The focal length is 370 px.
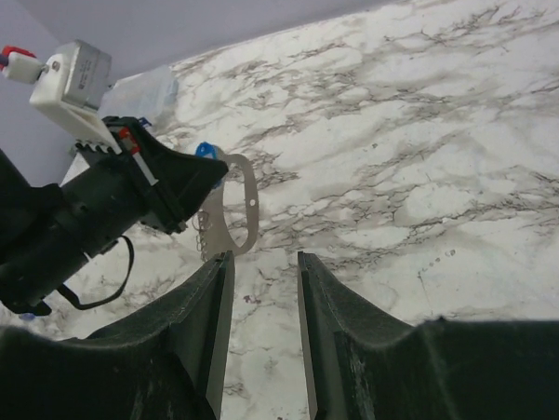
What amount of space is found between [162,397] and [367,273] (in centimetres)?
33.6

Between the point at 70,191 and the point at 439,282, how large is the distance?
12.88 inches

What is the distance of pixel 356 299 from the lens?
94mm

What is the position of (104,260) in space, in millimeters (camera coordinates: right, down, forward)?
(-278, 80, 574)

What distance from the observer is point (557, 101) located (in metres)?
0.39

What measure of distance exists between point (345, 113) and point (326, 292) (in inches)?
17.53

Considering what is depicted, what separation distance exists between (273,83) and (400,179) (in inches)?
11.75

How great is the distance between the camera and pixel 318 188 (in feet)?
1.52

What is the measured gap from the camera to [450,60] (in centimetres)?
47.5

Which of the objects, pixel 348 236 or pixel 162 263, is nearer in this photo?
pixel 348 236

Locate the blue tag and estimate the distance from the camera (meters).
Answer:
(205, 150), 0.359 meters

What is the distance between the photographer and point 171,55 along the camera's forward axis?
0.80 m

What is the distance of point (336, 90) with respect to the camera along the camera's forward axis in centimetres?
53.8

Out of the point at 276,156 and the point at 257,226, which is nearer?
the point at 257,226

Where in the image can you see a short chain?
(199, 237)

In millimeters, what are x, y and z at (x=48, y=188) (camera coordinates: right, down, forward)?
(-158, -15, 246)

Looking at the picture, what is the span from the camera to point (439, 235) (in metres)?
0.37

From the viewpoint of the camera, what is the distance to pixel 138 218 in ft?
0.95

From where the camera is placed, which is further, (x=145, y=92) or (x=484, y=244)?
(x=145, y=92)
